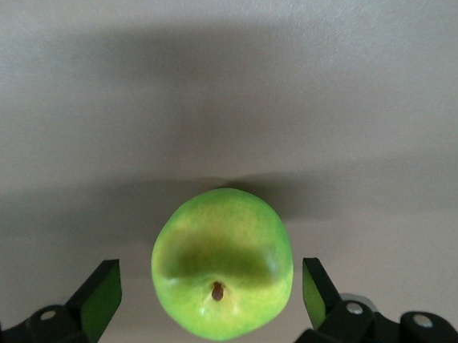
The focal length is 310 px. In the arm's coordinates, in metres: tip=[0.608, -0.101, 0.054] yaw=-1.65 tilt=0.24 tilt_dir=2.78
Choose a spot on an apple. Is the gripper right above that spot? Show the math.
Apple: pixel (222, 254)
Where the gripper would land: (211, 264)
Gap right in the image ≈ 0.007 m
Gap up in the image ≈ 0.011 m
Image right, in the arm's axes = (cos(yaw), sin(yaw)) = (cos(-1.65), sin(-1.65)) = (-0.079, -0.997)
Image up, in the arm's axes = (-sin(yaw), cos(yaw)) = (0.997, -0.079)
Move = gap right × image right + gap up × image up = 0.007 × (-0.079, -0.997) + 0.011 × (0.997, -0.079) = (0.010, -0.008) m
Target = tip + move = (0.608, -0.101) + (0.010, -0.008) = (0.618, -0.109) m
Length of the move = √(0.010² + (-0.008)²) = 0.013 m
Lined up (within 0.02 m)? 0.013 < 0.02, so yes
